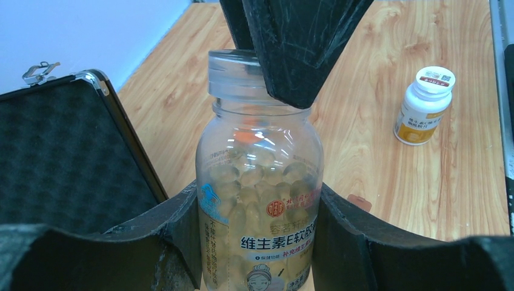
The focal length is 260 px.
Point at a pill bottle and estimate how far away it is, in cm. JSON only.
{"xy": [427, 100], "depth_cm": 30.3}
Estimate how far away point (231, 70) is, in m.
0.08
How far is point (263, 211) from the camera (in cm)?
8.5
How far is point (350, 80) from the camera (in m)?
0.46
